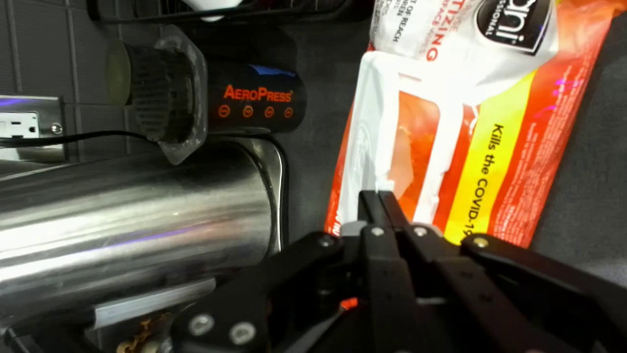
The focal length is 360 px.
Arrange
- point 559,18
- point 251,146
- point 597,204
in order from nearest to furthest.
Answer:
point 559,18 < point 597,204 < point 251,146

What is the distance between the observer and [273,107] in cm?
31.7

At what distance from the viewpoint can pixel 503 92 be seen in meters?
0.18

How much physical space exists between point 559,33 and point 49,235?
1.115ft

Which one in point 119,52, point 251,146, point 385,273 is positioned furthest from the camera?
point 251,146

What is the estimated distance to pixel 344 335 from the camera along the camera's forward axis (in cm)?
8.4

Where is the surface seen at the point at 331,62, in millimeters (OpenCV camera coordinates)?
(16, -103, 322)

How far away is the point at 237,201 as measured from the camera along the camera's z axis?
1.142 feet

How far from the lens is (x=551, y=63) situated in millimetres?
172

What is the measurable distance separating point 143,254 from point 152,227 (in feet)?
0.07

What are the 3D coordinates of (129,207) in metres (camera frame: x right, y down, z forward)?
(-0.152, 0.025, 0.295)

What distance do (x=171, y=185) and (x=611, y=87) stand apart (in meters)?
0.32

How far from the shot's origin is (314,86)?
33.9cm

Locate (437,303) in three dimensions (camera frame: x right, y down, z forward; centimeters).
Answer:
(3.3, 3.4, 9.5)

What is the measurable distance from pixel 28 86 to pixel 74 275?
0.710 feet

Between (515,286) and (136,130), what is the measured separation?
0.43 meters

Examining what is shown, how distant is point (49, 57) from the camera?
14.51 inches

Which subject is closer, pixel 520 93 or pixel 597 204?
pixel 520 93

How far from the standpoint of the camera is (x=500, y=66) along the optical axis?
17.5 cm

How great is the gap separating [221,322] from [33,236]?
24.7 centimetres

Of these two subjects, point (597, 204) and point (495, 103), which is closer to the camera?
point (495, 103)

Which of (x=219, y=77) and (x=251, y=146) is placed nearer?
(x=219, y=77)

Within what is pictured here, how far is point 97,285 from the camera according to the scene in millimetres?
278
